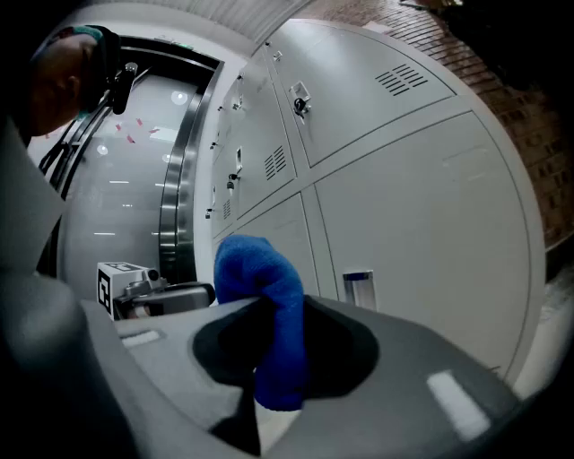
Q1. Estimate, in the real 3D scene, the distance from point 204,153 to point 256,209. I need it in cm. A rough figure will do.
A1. About 75 cm.

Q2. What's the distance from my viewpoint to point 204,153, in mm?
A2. About 731 mm.

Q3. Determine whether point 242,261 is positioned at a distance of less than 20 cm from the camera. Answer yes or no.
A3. Yes.

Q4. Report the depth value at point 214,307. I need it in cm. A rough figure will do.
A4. About 7 cm.

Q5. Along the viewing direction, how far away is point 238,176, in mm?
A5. About 433 mm.

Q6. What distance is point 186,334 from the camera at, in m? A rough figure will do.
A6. About 0.04 m.

